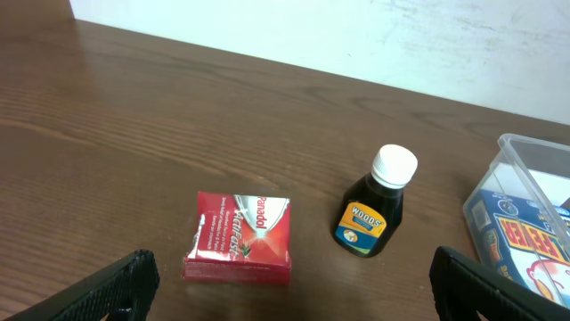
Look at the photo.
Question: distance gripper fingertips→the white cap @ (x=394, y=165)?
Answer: 14.7 cm

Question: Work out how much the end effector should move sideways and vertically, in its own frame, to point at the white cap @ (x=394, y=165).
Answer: right by 8.0 cm / down by 2.5 cm

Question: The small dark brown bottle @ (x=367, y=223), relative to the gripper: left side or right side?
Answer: right

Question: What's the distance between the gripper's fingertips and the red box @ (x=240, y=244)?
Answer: 14.6 cm

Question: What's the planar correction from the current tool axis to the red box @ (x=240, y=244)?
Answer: left by 3.7 cm / down by 9.0 cm

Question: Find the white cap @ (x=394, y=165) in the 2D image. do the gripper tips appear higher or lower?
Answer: lower

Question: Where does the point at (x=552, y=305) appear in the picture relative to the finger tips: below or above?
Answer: below

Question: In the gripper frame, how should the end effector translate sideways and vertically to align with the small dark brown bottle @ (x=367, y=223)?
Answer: right by 6.9 cm / down by 8.4 cm

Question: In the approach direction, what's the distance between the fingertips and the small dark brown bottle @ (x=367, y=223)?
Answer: 12.8 cm

